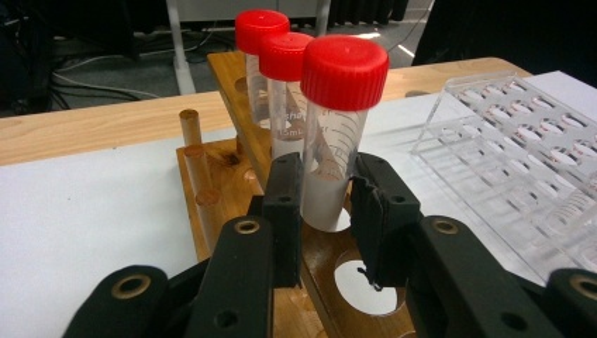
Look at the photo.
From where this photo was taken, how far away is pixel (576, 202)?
Roughly 180 millimetres.
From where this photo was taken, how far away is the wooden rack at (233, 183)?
Roughly 212 millimetres.
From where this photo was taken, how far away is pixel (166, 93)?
Roughly 1415 millimetres.
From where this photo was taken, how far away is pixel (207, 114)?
Roughly 323 millimetres.
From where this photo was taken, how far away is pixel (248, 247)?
Roughly 63 millimetres.
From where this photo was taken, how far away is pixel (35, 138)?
Roughly 271 millimetres.
